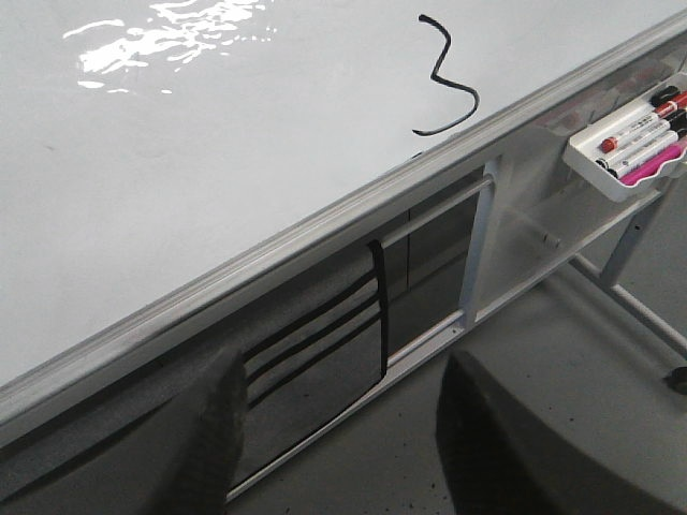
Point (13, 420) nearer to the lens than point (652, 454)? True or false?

True

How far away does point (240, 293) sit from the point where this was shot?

About 35.2 cm

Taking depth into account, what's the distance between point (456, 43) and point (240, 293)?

About 22.7 cm

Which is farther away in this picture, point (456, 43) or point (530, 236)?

Point (530, 236)

